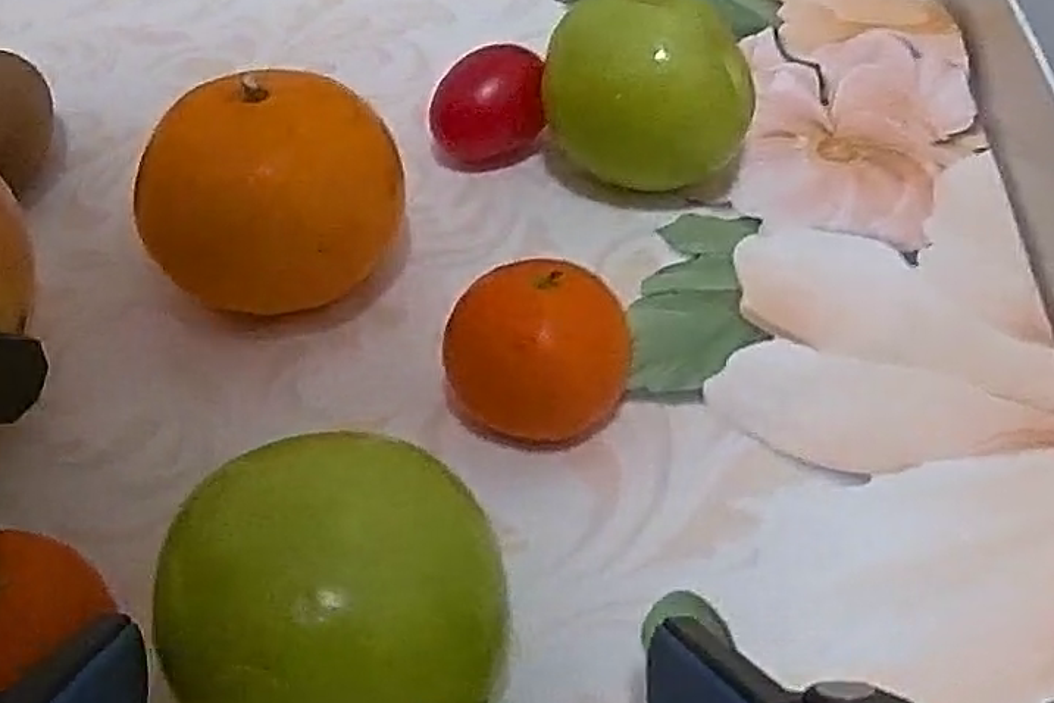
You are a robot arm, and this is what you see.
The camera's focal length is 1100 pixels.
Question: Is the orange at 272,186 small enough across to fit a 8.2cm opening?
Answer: yes

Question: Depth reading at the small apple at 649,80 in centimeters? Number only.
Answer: 24.3

